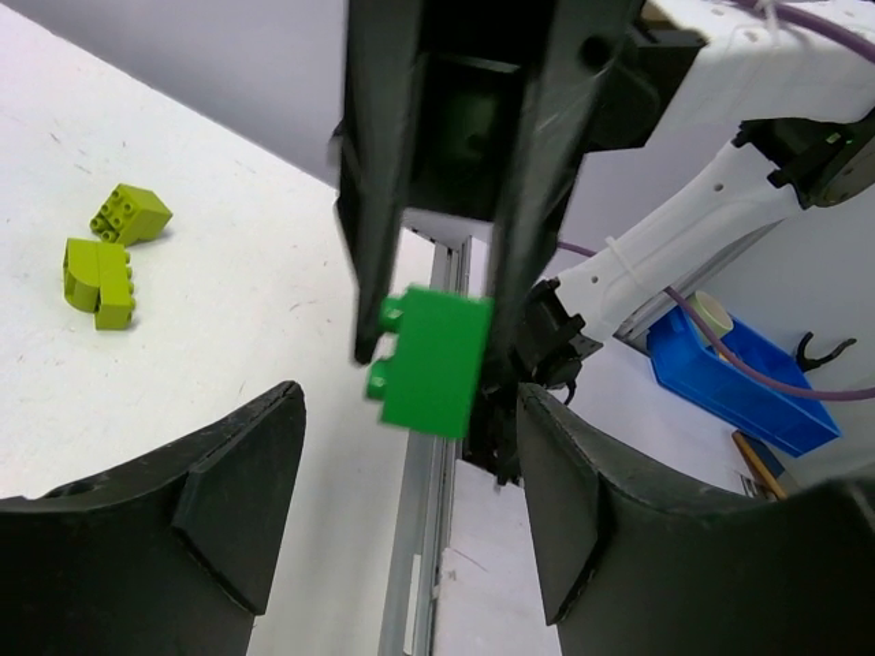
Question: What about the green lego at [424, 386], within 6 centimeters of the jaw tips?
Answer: yes

